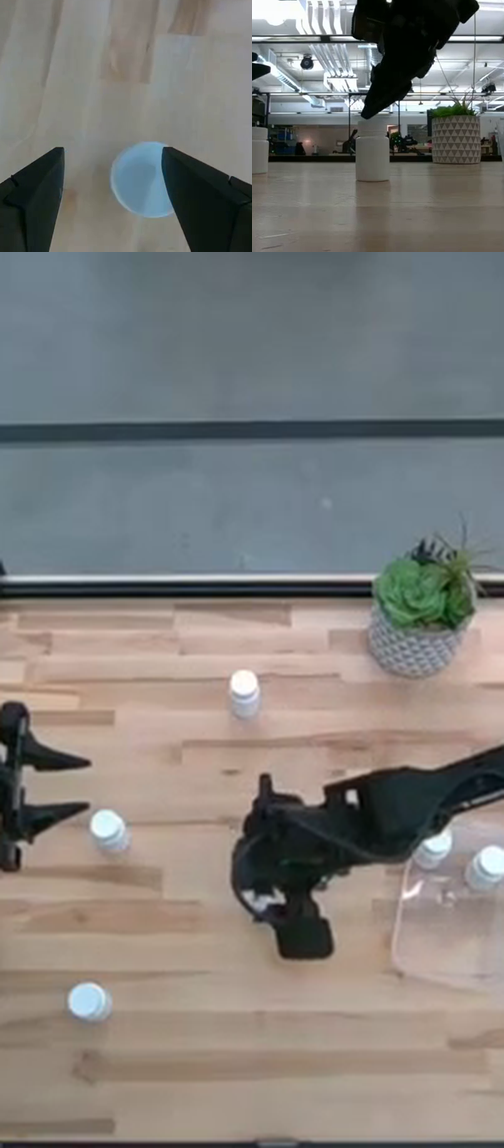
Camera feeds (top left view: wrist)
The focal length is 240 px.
**Aligning with the white pill bottle at (140, 180). Lateral correction? Vertical correction? No need to be exact.**
Translate 10 mm to the right and 10 mm down.

**If I'm looking through this camera, how far away is the white pill bottle at (140, 180)? No need to be exact.**
About 110 mm.

